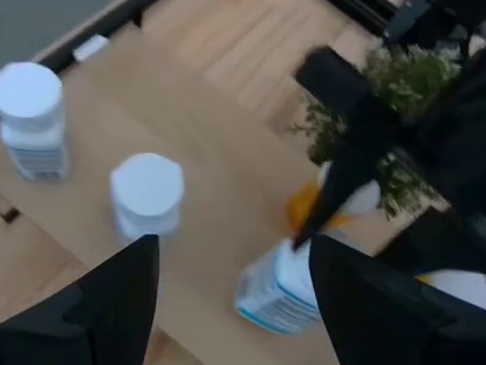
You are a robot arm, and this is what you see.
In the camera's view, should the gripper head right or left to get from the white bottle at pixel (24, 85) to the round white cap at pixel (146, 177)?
right
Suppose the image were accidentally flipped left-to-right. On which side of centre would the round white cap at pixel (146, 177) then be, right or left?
right
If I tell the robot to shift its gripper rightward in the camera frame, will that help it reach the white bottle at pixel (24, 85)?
no
